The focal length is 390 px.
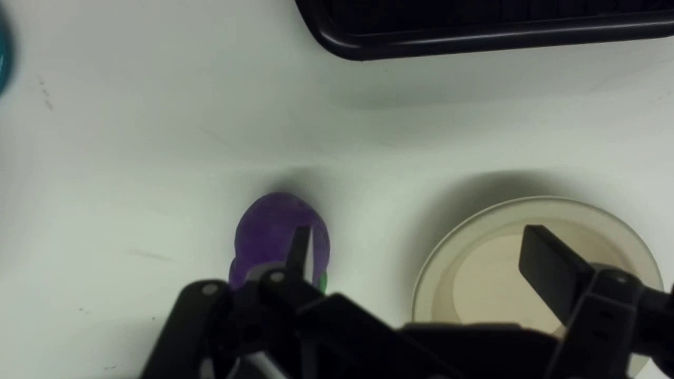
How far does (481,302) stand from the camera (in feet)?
0.938

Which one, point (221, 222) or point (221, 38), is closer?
point (221, 38)

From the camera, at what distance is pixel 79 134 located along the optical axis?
0.906ft

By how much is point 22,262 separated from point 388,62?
31.7cm

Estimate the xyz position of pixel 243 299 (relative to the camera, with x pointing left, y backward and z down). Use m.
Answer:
(0.028, -0.113, 0.032)

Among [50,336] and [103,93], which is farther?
[50,336]

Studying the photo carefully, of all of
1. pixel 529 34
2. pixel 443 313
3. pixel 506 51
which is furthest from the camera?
pixel 443 313

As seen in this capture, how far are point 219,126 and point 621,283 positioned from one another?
240 millimetres

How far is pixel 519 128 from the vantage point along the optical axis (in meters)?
0.259

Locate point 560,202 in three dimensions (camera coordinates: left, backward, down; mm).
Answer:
(-137, -239, 7)

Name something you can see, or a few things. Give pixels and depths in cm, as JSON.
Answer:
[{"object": "white bowl", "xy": [489, 279], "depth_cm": 28.0}, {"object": "black tray", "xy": [474, 43], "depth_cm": 22.3}, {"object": "purple plush toy", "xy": [271, 227], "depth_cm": 23.2}]

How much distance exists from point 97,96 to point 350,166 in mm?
183

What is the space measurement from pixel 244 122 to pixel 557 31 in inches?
7.86

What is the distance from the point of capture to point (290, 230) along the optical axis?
233 millimetres

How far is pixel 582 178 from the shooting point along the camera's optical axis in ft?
0.870

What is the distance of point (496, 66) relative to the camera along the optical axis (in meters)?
0.251

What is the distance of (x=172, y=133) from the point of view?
0.895 feet

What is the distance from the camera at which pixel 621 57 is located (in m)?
0.246
